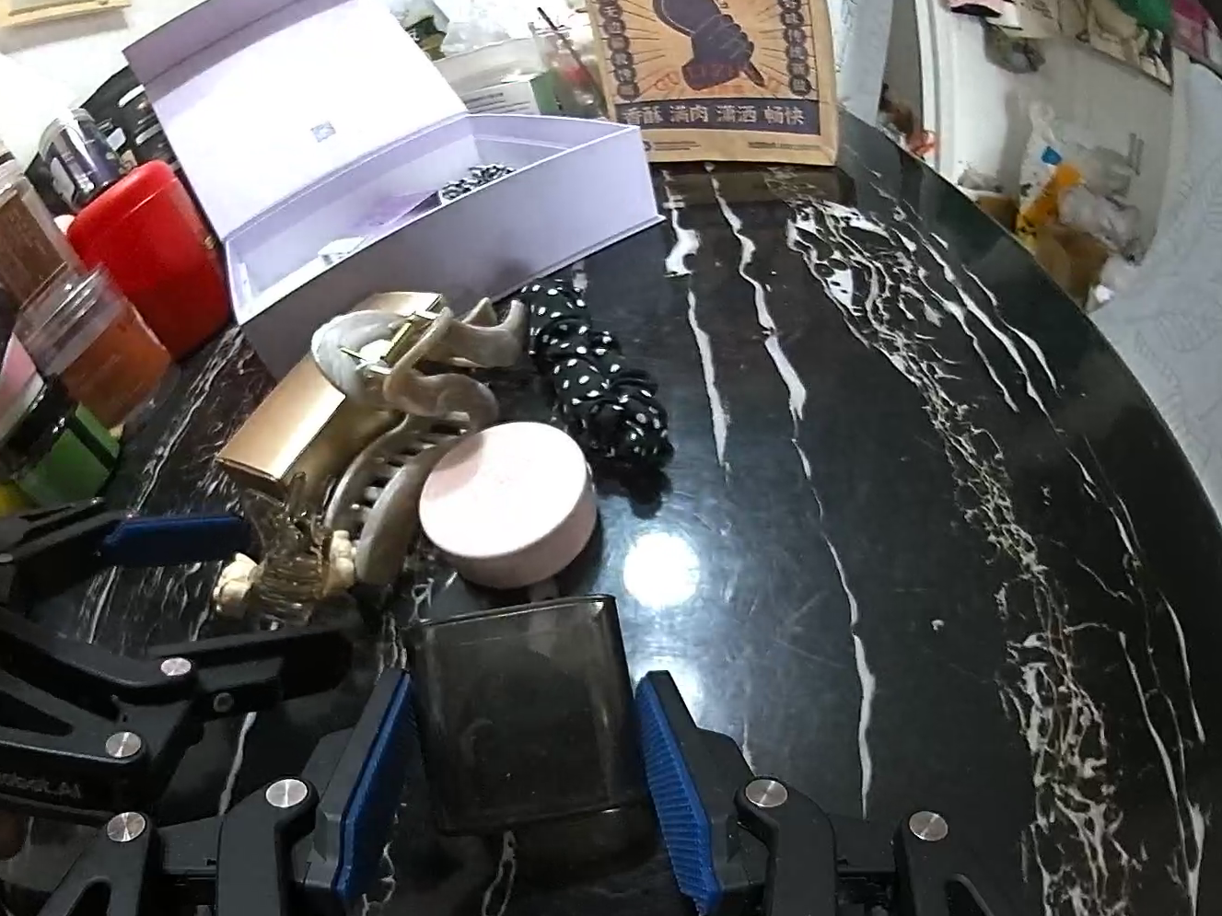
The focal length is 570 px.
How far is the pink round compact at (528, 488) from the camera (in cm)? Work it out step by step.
Real size ~ 4.8 cm
Endpoints: (449, 560), (577, 445)
Size in pixels = sqrt((577 - 449)**2 + (560 - 445)**2) = 172 px
Distance from the camera = focal length * real size / size in pixels = 570 * 4.8 / 172 = 15.9 cm
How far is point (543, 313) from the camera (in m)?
0.20
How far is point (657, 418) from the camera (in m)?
0.16
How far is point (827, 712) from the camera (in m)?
0.12
